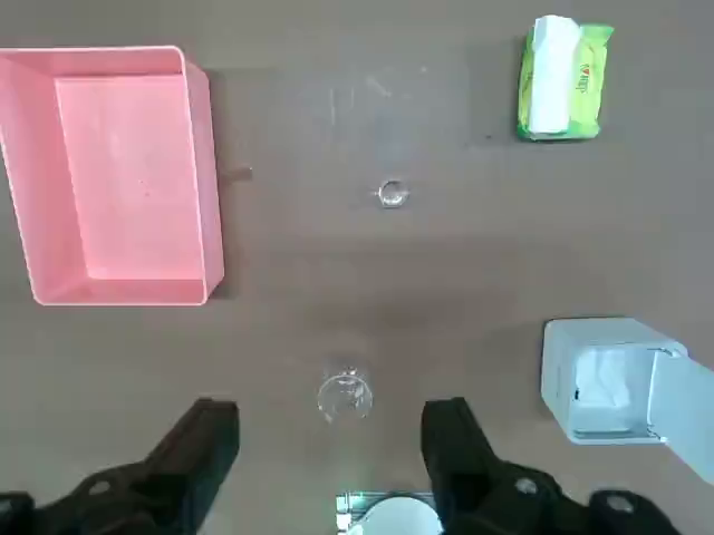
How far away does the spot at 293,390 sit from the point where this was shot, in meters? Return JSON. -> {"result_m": 0.717}
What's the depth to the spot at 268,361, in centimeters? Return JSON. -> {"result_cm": 70.6}
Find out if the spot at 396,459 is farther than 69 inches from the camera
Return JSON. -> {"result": false}
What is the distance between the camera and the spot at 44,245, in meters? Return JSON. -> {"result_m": 0.589}
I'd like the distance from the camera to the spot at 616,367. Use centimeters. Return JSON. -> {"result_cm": 66.6}
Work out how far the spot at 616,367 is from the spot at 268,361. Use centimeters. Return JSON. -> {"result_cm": 55.0}
